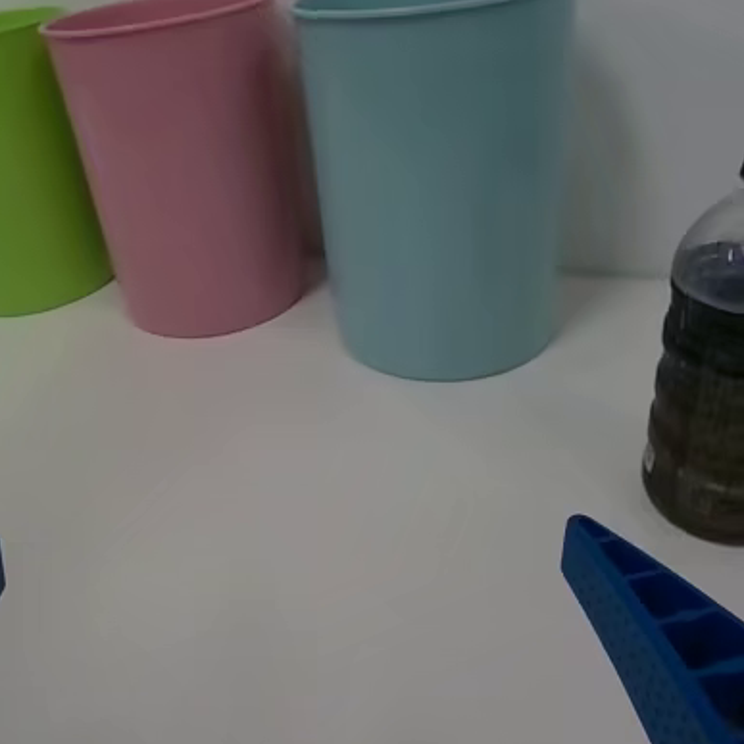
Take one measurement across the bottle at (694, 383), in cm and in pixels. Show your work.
Actual size ≈ 13.9 cm
Edge pixels: (694, 223), (694, 533)
Size in pixels = 533 - 223 = 310 px
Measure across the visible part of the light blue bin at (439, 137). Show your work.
Actual size ≈ 14.2 cm
Edge pixels: (319, 191), (561, 159)
Size in pixels = sqrt((561 - 319)^2 + (191 - 159)^2) = 244 px
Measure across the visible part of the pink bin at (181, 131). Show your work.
Actual size ≈ 14.2 cm
Edge pixels: (91, 181), (288, 148)
Size in pixels = sqrt((288 - 91)^2 + (181 - 148)^2) = 200 px
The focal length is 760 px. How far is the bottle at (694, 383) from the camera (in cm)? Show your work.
Distance from the camera = focal length * actual size / size in pixels = 760 * 13.9 / 310 = 34.1 cm
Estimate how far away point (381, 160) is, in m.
0.413
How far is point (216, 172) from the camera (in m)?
0.503
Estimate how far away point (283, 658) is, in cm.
31.5
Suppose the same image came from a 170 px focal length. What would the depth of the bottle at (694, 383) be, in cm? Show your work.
Distance from the camera = focal length * actual size / size in pixels = 170 * 13.9 / 310 = 7.6 cm
